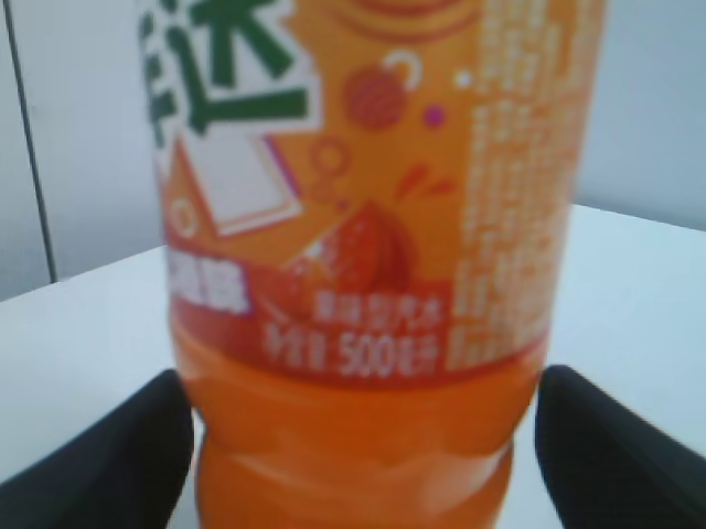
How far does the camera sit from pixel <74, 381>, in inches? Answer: It's roughly 10.6 in from the lens.
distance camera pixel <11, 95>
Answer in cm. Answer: 36.0 cm, roughly.
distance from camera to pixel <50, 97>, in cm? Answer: It's roughly 37.9 cm from the lens.
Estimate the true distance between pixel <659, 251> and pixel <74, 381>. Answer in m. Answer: Straight line: 0.439 m.
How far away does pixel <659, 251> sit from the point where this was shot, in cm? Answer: 45.6 cm from the camera.
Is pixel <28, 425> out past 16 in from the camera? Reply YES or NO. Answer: NO
